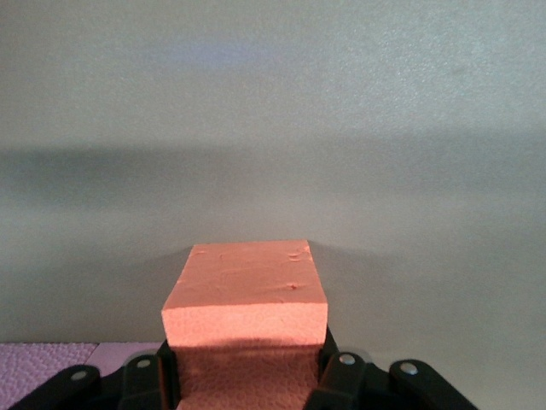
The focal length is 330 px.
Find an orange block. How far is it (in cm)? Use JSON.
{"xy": [245, 312], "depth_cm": 11.5}
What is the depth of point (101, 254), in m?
0.177
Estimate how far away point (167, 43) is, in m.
0.150
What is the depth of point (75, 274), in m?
0.180
